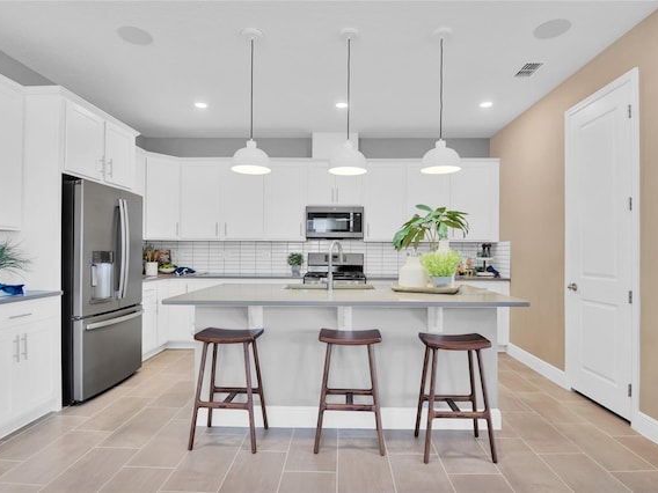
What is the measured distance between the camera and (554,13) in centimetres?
251

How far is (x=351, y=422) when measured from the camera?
8.56ft

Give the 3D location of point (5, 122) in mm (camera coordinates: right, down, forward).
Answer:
(-2250, -866, 2750)

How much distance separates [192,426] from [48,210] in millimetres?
1927

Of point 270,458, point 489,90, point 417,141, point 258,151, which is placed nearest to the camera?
point 270,458

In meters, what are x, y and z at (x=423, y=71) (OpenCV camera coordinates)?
(0.81, -1.50, 3.30)

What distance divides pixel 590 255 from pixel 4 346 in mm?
4196

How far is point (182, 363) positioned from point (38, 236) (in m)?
1.93

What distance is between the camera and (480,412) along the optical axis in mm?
2172

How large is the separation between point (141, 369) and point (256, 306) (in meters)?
2.33

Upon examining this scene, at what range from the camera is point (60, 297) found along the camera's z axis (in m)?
2.95

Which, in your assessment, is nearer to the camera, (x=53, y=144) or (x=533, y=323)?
(x=53, y=144)

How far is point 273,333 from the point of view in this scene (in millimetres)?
2679

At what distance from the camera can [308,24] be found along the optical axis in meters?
2.69

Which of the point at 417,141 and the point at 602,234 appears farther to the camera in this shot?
the point at 417,141

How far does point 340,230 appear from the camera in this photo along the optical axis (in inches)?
193

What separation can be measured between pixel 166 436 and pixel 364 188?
11.4ft

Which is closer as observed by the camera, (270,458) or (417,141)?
(270,458)

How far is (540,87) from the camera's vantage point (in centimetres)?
363

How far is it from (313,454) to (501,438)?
3.98ft

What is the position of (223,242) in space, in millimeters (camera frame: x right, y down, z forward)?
(-1445, -56, 5348)

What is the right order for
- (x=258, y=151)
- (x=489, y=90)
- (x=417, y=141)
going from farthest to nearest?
(x=417, y=141), (x=489, y=90), (x=258, y=151)

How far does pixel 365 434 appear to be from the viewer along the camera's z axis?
255 centimetres
